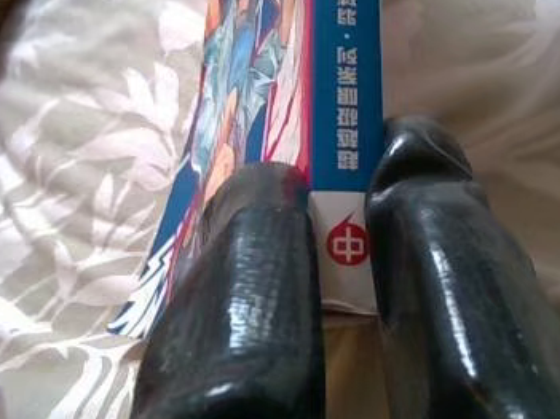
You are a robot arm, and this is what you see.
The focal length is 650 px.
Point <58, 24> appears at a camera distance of 39.8 cm.
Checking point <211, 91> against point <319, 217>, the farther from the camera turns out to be point <211, 91>.
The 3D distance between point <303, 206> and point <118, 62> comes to 27.4 cm.
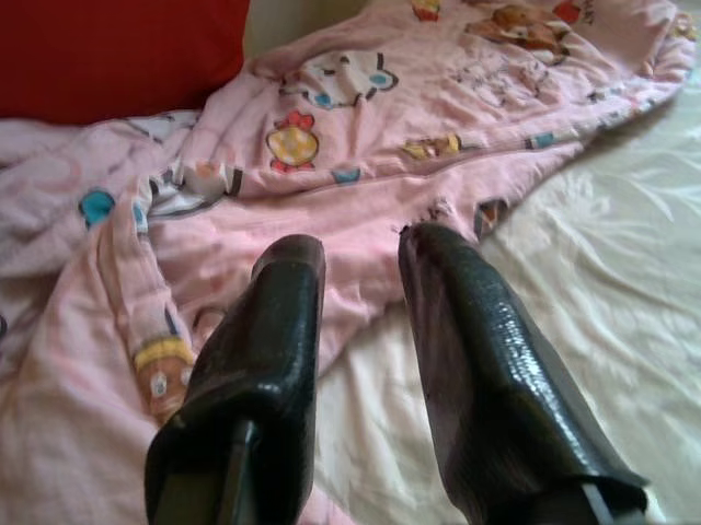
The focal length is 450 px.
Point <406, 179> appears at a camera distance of 49.6 cm.
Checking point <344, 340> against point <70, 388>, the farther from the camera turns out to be point <344, 340>.
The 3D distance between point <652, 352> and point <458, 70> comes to 53.0 cm.
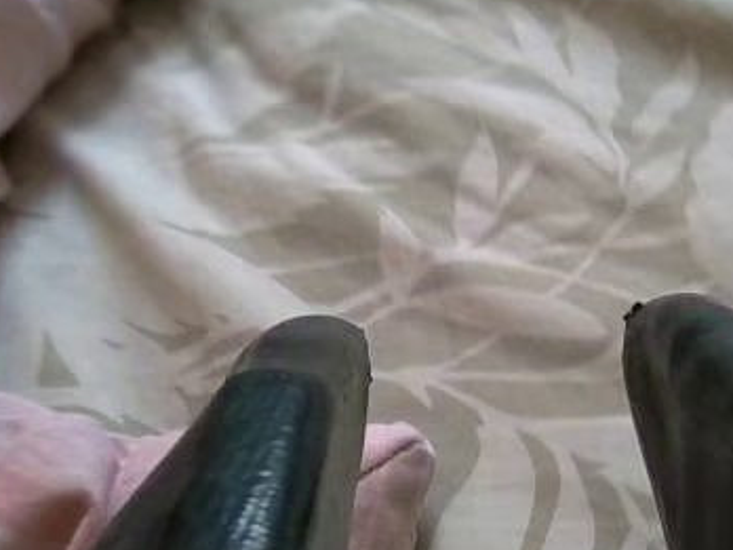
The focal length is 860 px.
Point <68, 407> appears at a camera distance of 22.0 cm.
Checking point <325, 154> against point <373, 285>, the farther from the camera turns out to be point <325, 154>.
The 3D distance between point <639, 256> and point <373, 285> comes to 7.0 cm.
